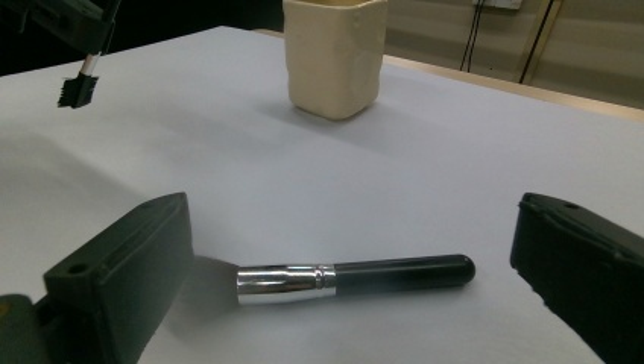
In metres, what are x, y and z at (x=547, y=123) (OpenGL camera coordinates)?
(0.234, 0.060, -0.339)

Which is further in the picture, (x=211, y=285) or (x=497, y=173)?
(x=497, y=173)

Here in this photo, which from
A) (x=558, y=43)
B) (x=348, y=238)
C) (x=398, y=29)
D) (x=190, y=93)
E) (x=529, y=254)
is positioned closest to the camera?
(x=529, y=254)

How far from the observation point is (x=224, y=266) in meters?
0.199

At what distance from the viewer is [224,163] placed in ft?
0.934

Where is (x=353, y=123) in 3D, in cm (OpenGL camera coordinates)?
(3.3, 5.9, -33.9)

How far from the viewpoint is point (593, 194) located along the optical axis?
0.814ft

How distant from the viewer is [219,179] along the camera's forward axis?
10.50 inches

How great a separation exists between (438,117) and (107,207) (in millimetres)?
314

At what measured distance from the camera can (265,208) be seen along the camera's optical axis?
9.42 inches

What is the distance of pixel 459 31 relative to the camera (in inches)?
53.63

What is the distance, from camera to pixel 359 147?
0.303m

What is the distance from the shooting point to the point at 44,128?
33.6 centimetres

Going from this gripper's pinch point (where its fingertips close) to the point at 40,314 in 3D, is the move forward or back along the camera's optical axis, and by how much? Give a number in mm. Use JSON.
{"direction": "back", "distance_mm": 59}

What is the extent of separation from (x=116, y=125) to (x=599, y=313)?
0.392 meters

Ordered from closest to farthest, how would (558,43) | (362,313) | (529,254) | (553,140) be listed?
(529,254), (362,313), (553,140), (558,43)

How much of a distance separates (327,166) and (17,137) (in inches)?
12.09

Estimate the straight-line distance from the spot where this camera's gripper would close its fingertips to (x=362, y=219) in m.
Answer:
0.120

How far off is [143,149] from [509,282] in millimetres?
308

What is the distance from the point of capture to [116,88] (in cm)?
41.6

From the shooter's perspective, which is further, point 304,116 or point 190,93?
point 190,93

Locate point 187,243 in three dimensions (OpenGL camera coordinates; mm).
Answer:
(-33, -16, -82)

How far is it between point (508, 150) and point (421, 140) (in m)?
0.077

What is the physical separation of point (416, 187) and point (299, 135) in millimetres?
125

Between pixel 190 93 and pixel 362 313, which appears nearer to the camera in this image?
pixel 362 313

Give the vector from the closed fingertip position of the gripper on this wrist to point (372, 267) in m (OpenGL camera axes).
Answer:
(0.019, -0.041, -0.067)

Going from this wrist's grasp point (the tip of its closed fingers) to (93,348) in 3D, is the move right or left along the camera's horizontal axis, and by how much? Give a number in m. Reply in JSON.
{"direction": "left", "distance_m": 0.048}
